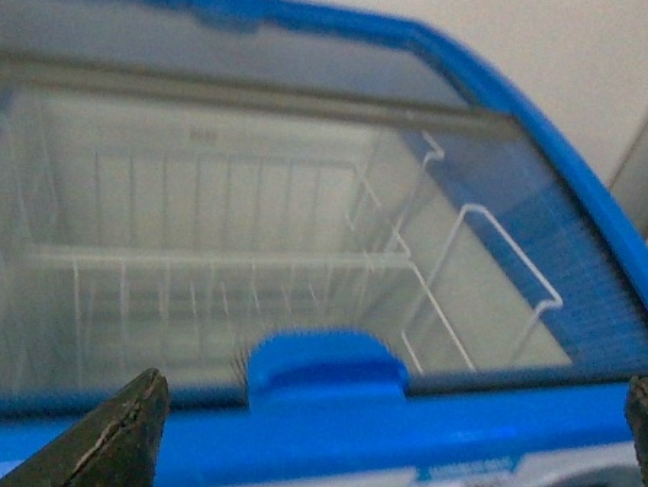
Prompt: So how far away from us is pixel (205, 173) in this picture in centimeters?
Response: 72.3 centimeters

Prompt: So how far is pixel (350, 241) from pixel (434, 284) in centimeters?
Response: 22.9 centimeters

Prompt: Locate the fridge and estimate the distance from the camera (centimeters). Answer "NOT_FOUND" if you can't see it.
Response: (461, 431), 27.6 centimeters

